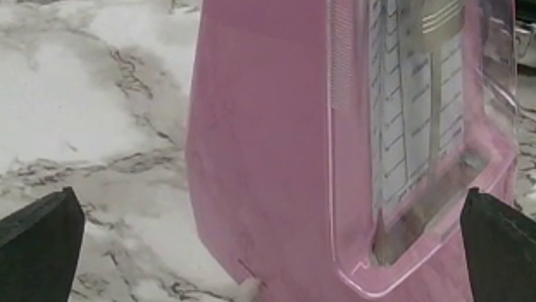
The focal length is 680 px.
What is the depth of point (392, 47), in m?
0.162
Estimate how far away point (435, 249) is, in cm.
20.5
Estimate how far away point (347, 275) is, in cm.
20.1
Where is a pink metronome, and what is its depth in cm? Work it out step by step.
Position in the image: (271, 206)
Endpoints: (197, 50), (512, 50)
Span in the image = 512 - 197 = 315 px
True span: about 9.2 cm
Distance from the camera = focal length * true span / span in the image = 680 * 9.2 / 315 = 19.9 cm
